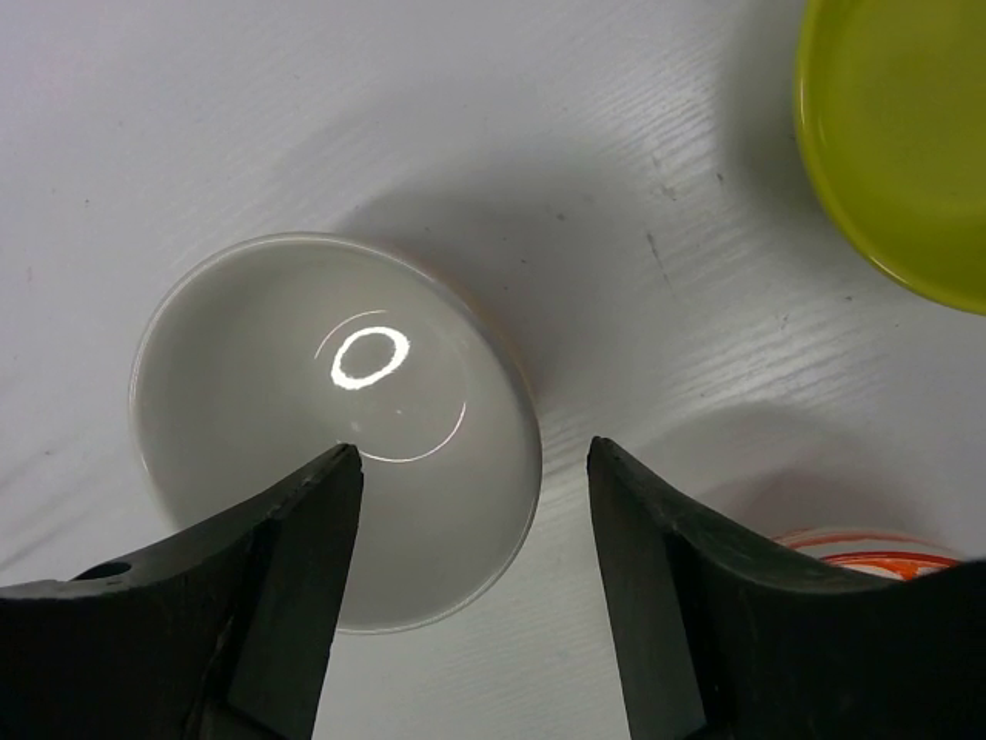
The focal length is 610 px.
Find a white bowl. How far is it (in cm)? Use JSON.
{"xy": [296, 346], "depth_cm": 18.8}
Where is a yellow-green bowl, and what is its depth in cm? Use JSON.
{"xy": [891, 70], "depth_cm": 16.2}
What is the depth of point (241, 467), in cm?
19.0
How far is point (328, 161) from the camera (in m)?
0.193
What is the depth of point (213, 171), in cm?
19.9
